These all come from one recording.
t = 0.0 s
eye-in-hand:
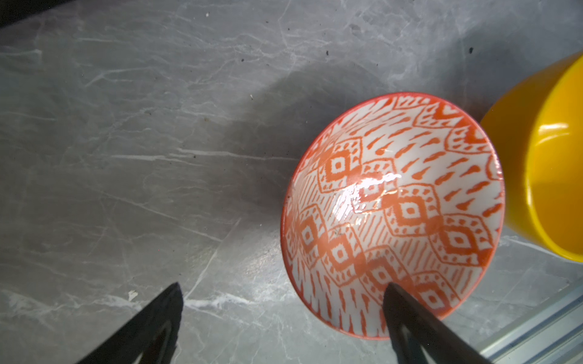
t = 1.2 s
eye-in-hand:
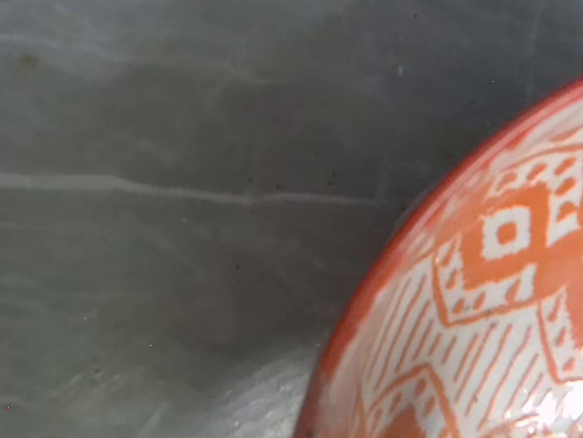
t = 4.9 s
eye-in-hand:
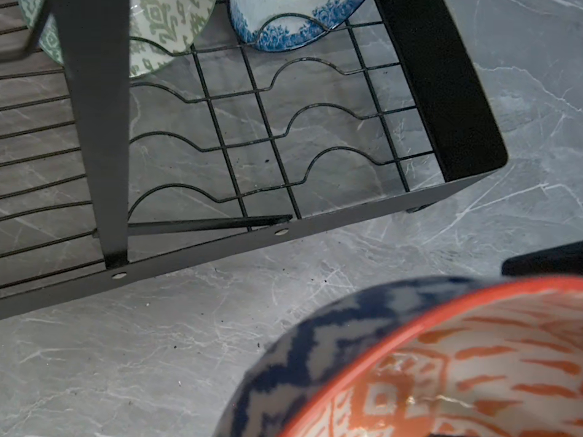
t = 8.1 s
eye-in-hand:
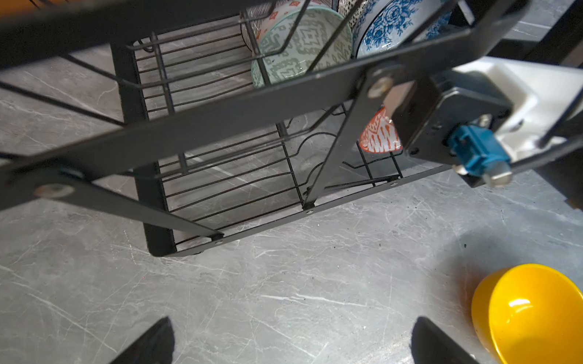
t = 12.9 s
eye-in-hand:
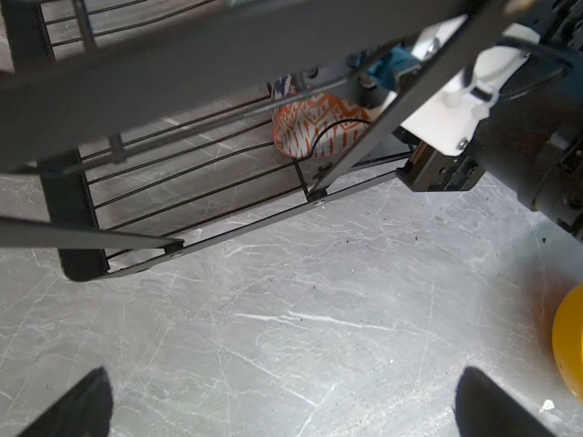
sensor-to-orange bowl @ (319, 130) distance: 27.4 cm
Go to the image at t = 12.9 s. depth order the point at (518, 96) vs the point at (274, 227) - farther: the point at (274, 227)
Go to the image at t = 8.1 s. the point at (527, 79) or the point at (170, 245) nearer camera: the point at (527, 79)
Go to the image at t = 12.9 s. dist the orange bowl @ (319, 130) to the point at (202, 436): 22.7 cm
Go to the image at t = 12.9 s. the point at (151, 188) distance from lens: 27.8 cm
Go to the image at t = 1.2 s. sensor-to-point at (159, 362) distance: 12.9 cm
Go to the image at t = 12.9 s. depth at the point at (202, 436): 27.0 cm
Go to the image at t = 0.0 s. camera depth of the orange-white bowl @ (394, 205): 14.8 cm
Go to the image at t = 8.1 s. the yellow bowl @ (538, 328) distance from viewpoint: 26.6 cm
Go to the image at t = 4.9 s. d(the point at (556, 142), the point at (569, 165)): 2.2 cm
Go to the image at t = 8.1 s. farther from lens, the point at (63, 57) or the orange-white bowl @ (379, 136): the orange-white bowl @ (379, 136)
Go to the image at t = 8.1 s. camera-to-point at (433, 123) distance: 9.8 cm
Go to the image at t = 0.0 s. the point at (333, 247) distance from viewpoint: 14.3 cm
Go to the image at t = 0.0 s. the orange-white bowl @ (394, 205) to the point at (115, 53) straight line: 20.2 cm
